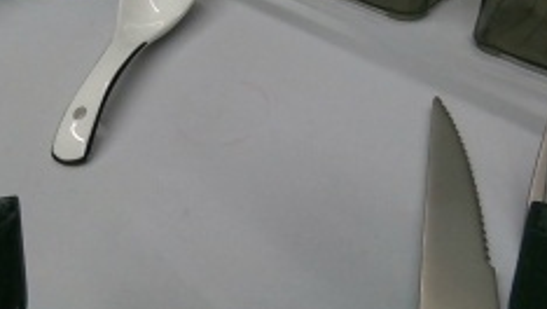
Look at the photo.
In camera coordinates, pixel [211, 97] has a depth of 21.6 cm.
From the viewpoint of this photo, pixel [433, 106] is 19.8 cm away.
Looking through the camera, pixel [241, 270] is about 15.9 cm away.
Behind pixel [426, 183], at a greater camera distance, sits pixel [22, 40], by 8.5 cm.
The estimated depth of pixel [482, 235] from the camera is 16.0 cm.
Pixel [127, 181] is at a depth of 18.8 cm.
